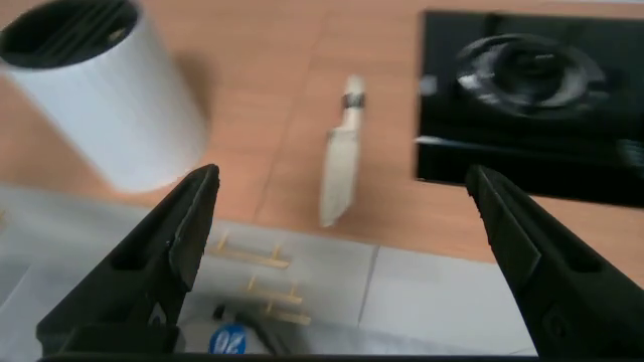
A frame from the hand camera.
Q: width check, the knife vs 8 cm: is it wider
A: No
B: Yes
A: A
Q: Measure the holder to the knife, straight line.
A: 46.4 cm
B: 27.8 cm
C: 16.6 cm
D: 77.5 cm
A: B
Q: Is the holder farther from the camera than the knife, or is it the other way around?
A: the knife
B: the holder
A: A
